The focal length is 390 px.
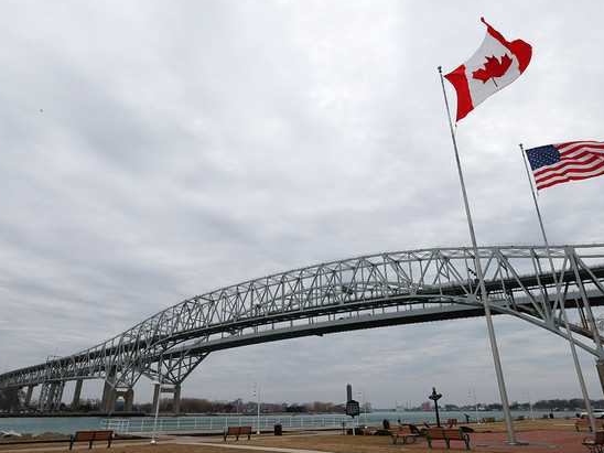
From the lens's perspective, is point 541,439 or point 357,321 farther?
point 357,321

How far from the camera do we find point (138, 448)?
17765 millimetres

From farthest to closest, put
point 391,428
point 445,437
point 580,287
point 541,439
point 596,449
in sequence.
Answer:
point 580,287 → point 391,428 → point 541,439 → point 445,437 → point 596,449

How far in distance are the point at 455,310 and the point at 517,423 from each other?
64.0 feet

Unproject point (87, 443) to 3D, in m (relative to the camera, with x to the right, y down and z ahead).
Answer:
(-11.43, 11.58, 20.78)

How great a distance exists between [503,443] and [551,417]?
45.4 metres

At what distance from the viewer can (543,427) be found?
30.3 metres

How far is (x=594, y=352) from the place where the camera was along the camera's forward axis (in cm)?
4386

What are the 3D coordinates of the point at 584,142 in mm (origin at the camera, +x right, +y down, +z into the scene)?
(13552, -4006, 19199)

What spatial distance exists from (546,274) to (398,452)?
47.0m

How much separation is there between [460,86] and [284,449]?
1720cm

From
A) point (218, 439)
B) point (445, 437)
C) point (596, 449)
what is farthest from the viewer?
point (218, 439)

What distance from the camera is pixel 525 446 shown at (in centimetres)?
1581

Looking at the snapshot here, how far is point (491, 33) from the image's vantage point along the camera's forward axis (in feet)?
52.1

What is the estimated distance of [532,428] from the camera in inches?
1160

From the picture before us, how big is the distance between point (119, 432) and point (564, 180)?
108 ft

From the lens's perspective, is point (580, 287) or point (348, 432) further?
point (580, 287)

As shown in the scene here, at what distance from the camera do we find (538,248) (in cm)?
5208

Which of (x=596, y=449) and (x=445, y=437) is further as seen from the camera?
(x=445, y=437)

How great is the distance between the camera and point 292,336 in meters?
77.4

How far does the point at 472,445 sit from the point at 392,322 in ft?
157

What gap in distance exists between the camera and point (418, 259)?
61.4 meters

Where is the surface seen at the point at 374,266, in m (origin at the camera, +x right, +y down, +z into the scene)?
(11.85, 6.59, 65.26)
